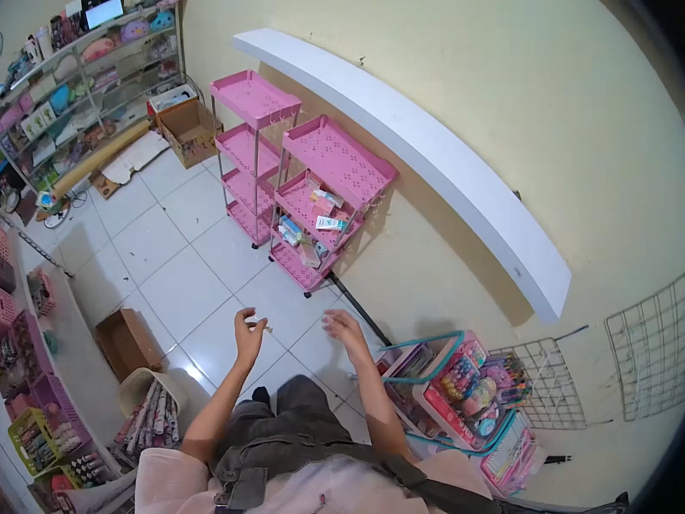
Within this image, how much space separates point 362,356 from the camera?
451 millimetres

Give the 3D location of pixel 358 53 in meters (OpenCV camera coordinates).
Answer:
(0.060, -0.543, 0.553)

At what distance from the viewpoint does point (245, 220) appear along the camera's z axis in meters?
1.397

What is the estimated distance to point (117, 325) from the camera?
1003 mm

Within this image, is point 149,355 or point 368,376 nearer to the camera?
point 368,376

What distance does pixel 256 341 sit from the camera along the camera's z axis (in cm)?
44.6

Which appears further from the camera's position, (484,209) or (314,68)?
(314,68)

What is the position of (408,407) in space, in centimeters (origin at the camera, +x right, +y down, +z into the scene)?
(28.6, 61.4, 93.4)

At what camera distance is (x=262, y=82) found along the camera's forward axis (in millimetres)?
766

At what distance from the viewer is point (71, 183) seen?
3.378 ft

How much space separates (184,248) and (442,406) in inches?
55.61

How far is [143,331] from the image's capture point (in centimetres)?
94.6

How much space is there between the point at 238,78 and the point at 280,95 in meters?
0.214

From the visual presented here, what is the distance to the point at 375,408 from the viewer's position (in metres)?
0.402

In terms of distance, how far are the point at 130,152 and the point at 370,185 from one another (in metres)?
1.780

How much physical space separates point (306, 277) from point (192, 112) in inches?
57.29

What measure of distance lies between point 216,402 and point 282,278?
102.5 cm

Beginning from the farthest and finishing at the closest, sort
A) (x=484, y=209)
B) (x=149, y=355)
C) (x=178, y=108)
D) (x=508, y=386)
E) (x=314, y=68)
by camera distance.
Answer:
(x=178, y=108) → (x=149, y=355) → (x=508, y=386) → (x=314, y=68) → (x=484, y=209)

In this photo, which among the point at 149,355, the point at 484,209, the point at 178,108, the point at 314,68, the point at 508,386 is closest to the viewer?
the point at 484,209

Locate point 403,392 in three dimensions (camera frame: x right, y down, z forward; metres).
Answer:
(0.253, 0.533, 0.930)

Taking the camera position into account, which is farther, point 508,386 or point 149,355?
point 149,355

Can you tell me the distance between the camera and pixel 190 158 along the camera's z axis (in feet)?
4.633

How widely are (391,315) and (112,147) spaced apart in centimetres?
215.4
